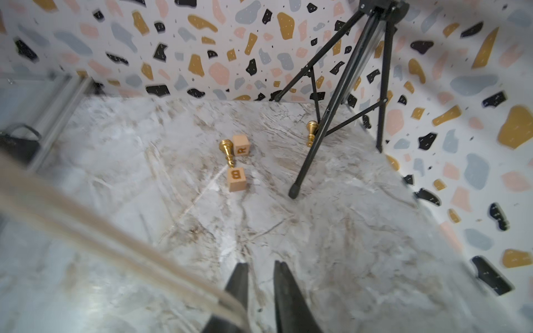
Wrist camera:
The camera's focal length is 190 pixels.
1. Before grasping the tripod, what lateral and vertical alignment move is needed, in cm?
Right: 18.2 cm, up: 15.5 cm.
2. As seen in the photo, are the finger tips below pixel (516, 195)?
Yes.
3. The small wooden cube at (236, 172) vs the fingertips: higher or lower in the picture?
Higher.
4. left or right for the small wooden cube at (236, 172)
Left.
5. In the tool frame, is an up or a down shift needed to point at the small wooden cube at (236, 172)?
Down.
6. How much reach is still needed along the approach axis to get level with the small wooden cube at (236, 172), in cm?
23.0 cm.
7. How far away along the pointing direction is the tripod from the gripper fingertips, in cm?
28.4 cm.
